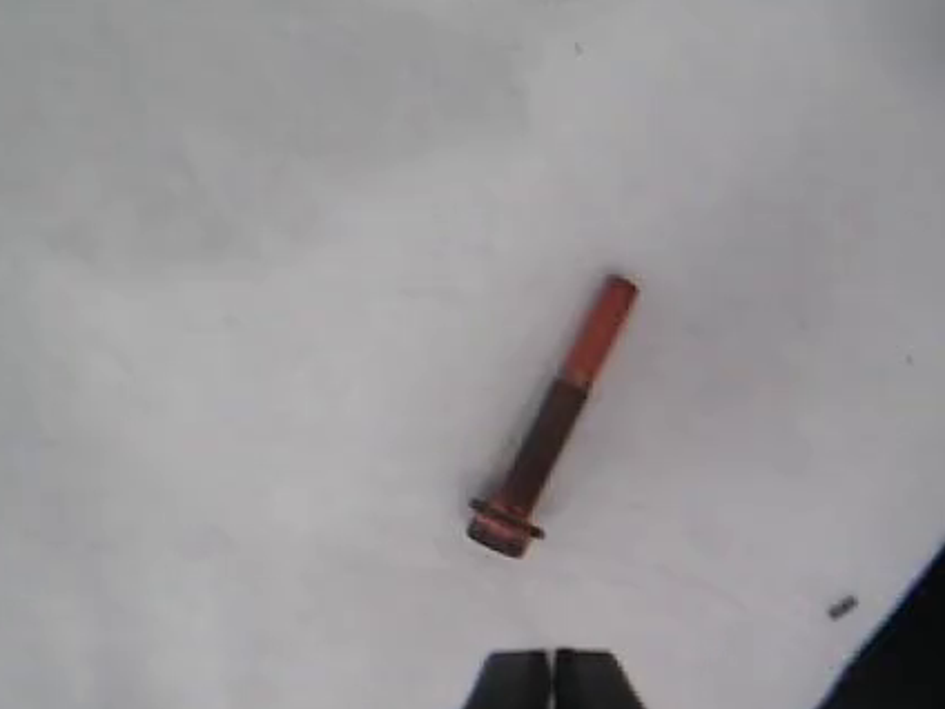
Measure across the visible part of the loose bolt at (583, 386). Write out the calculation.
Actual size: about 7.5 cm
Edges: (490, 547), (636, 297)
Size in the image = sqrt((636 - 490)^2 + (547 - 297)^2) = 290 px
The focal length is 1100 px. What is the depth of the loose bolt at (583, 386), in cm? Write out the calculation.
Depth = focal length * actual size / size in the image = 1100 * 7.5 / 290 = 28.4 cm
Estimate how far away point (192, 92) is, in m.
0.262
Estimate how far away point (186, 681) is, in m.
0.286
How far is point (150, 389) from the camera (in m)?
0.272
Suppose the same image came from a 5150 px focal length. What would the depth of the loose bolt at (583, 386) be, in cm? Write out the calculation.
Depth = focal length * actual size / size in the image = 5150 * 7.5 / 290 = 133.2 cm
